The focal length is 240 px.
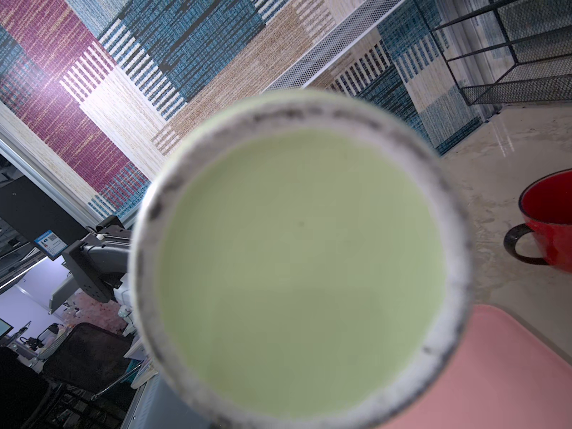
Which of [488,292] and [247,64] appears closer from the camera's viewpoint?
[488,292]

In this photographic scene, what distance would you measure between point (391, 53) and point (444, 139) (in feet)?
0.894

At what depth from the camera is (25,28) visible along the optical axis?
500 mm

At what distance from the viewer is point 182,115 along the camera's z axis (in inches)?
23.53

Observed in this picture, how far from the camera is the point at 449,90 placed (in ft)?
2.150

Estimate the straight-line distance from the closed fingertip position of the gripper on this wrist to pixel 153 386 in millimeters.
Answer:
864

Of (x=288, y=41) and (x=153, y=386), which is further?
(x=153, y=386)

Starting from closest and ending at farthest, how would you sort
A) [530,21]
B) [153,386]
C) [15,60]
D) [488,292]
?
1. [488,292]
2. [530,21]
3. [15,60]
4. [153,386]

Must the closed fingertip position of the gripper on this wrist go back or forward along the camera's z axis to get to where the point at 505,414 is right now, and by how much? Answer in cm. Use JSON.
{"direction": "forward", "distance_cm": 16.1}

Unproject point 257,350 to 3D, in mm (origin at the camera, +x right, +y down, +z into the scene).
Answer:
(-9, 39, 73)

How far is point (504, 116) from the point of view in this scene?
1.925ft

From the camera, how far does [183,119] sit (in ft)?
1.973

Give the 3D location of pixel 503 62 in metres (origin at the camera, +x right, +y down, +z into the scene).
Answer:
(0.487, -0.321, 0.563)

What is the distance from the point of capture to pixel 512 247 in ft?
0.992

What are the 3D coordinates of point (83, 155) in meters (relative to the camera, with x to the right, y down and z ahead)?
(-0.528, -0.145, 0.600)

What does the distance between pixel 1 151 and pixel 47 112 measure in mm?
137

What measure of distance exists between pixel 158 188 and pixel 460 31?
80.0 centimetres

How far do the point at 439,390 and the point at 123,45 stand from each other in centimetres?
82.7

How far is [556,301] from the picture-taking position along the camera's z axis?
0.972ft

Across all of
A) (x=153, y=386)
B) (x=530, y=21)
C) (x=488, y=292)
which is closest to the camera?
(x=488, y=292)

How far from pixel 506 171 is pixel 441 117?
10.52 inches

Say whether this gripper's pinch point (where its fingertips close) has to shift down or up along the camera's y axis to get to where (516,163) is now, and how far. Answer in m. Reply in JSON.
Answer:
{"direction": "up", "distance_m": 0.140}

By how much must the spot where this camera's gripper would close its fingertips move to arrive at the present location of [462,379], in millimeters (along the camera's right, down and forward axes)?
(212, 131, 201)

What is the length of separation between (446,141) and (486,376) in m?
0.600

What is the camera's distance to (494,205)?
438 mm

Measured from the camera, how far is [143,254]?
0.209 ft

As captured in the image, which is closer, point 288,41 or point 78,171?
point 288,41
